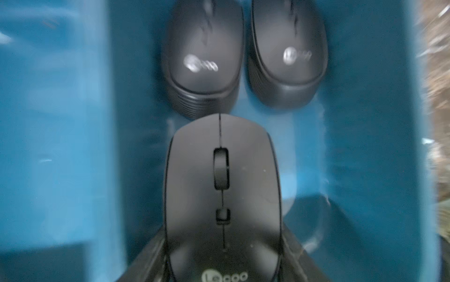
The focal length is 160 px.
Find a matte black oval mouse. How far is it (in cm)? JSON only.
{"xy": [288, 58], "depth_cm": 11.7}
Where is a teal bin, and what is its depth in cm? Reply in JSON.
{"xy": [366, 235], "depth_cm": 11.1}
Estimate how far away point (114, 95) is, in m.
0.07
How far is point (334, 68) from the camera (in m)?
0.13
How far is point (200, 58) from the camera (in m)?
0.10
